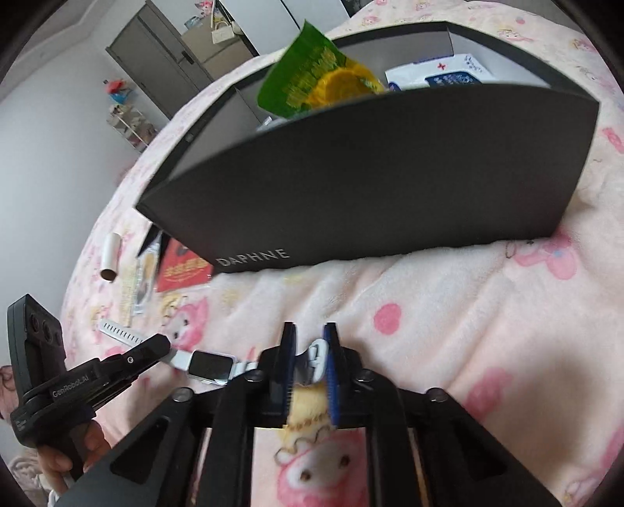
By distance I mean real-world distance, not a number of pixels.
How distant is the point at (290, 84) from the point at (150, 141)? A rough figure will do. 268 cm.
The point at (150, 141): how much farther than the point at (428, 274)? A rough figure will do. 179 cm.
How far away from the viewer does the point at (315, 390) sit? A rough figure will do. 12 cm.
Estimate the real-world distance between the point at (428, 274) and the point at (220, 214). A rough figure will do. 13 cm.
I want to know how far the point at (323, 368) is from the camera. A rough figure will do. 11 cm.
depth from camera for the point at (220, 214)
A rough figure will do. 14 cm.
distance camera the point at (135, 311)
A rough figure will do. 26 cm.
